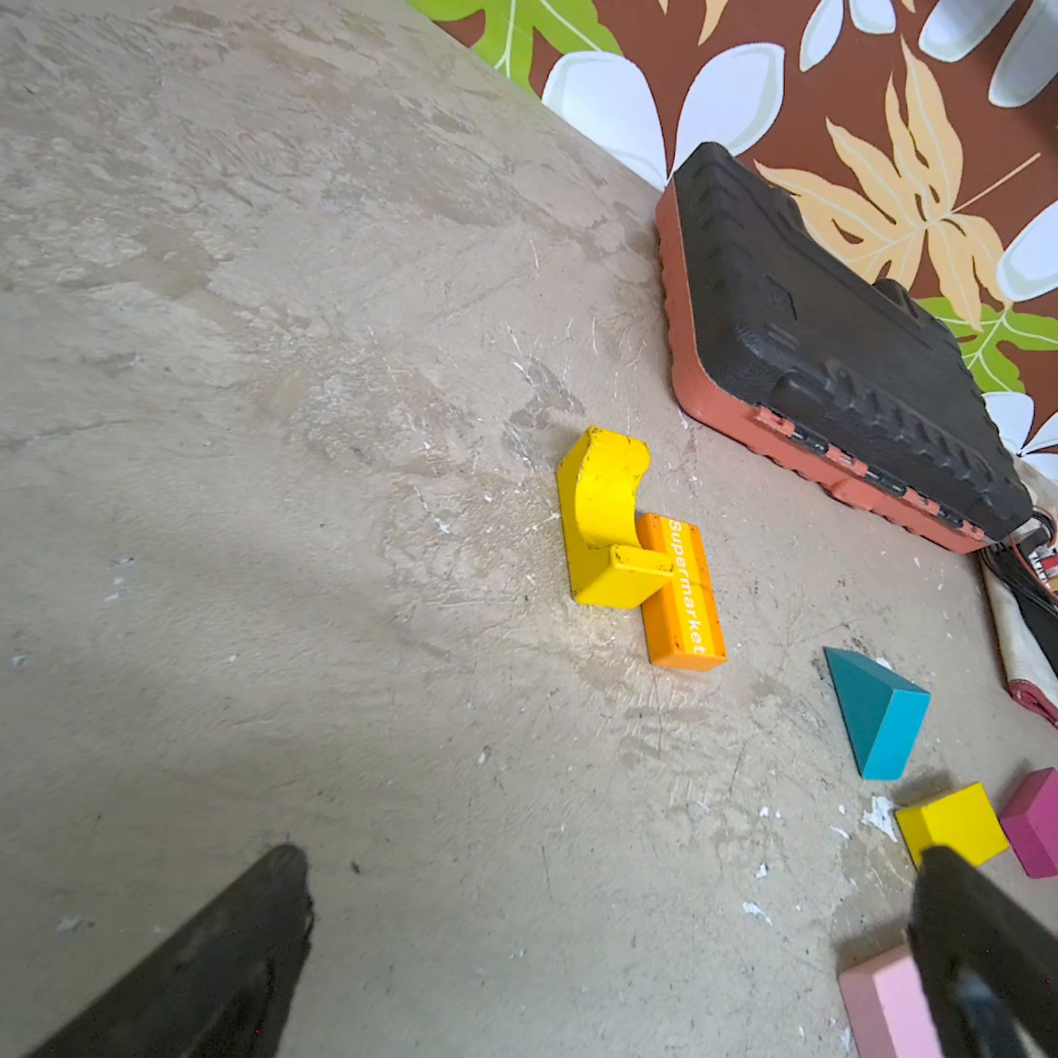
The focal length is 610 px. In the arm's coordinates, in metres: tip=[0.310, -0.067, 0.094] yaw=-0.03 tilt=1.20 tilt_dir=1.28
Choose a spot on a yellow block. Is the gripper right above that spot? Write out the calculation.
Yellow block: pixel (617, 572)
Where the gripper would land: (418, 949)
Error right in the image ≈ 0.042 m
Error up in the image ≈ 0.103 m
Image right, in the arm's axes = (cos(yaw), sin(yaw)) = (cos(-0.03), sin(-0.03)) = (1.000, -0.030)
Image up, in the arm's axes = (-sin(yaw), cos(yaw)) = (0.030, 1.000)
Move = error right × image right + error up × image up = 0.042 × (1.000, -0.030) + 0.103 × (0.030, 1.000) = (0.045, 0.102) m
New position = tip + move = (0.310, -0.067) + (0.045, 0.102) = (0.355, 0.035) m
Distance to move = √(0.045² + 0.102²) = 0.111 m
Lined up (within 0.02 m)? 0.111 ≥ 0.02, so no
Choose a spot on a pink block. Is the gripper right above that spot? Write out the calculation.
Pink block: pixel (1042, 814)
Where the gripper would land: (418, 949)
Error right in the image ≈ 0.310 m
Error up in the image ≈ 0.066 m
Image right, in the arm's axes = (cos(yaw), sin(yaw)) = (cos(-0.03), sin(-0.03)) = (1.000, -0.030)
Image up, in the arm's axes = (-sin(yaw), cos(yaw)) = (0.030, 1.000)
Move = error right × image right + error up × image up = 0.310 × (1.000, -0.030) + 0.066 × (0.030, 1.000) = (0.312, 0.057) m
New position = tip + move = (0.310, -0.067) + (0.312, 0.057) = (0.622, -0.010) m
Distance to move = √(0.312² + 0.057²) = 0.317 m
Lined up (within 0.02 m)? 0.317 ≥ 0.02, so no
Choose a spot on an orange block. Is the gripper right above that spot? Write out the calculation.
Orange block: pixel (684, 632)
Where the gripper would land: (418, 949)
Error right in the image ≈ 0.079 m
Error up in the image ≈ 0.097 m
Image right, in the arm's axes = (cos(yaw), sin(yaw)) = (cos(-0.03), sin(-0.03)) = (1.000, -0.030)
Image up, in the arm's axes = (-sin(yaw), cos(yaw)) = (0.030, 1.000)
Move = error right × image right + error up × image up = 0.079 × (1.000, -0.030) + 0.097 × (0.030, 1.000) = (0.082, 0.095) m
New position = tip + move = (0.310, -0.067) + (0.082, 0.095) = (0.392, 0.028) m
Distance to move = √(0.082² + 0.095²) = 0.125 m
Lined up (within 0.02 m)? 0.125 ≥ 0.02, so no
